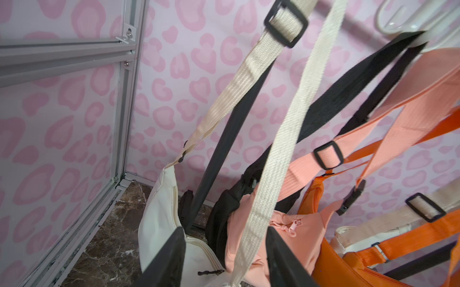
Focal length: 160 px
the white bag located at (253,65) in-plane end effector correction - Right by 1 inch; up by 3 inches.
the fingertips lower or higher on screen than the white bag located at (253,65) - Lower.
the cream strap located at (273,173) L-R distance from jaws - Right by 2 inches.
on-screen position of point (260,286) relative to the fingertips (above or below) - Below.
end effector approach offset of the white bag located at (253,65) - 5 inches.
